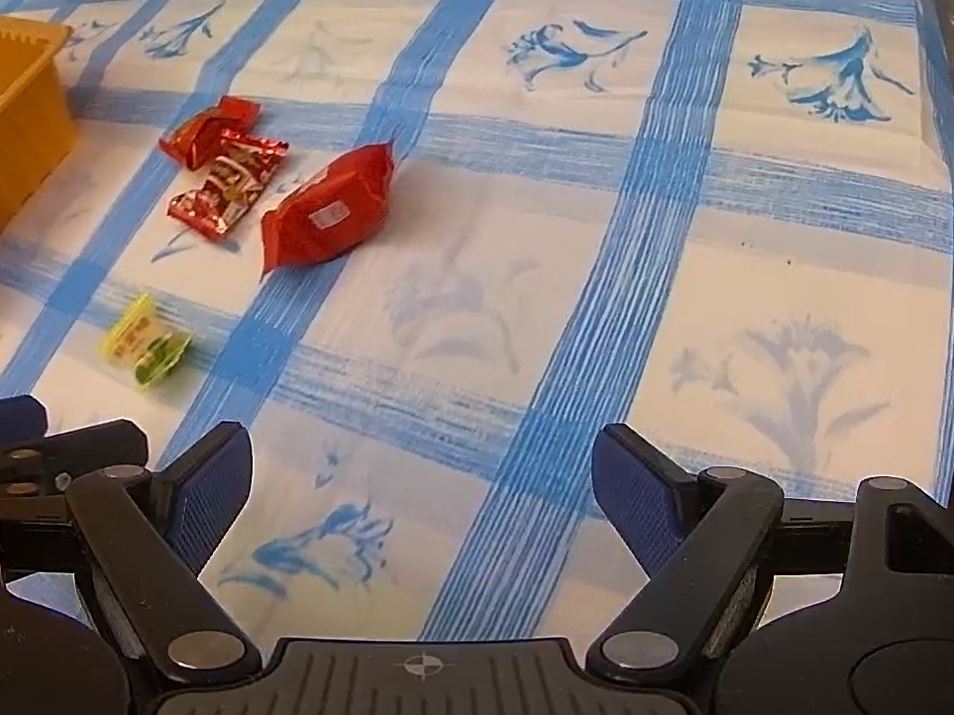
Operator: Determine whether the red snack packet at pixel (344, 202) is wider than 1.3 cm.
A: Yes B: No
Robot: A
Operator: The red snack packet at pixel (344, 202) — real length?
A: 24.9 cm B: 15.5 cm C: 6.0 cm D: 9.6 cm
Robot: C
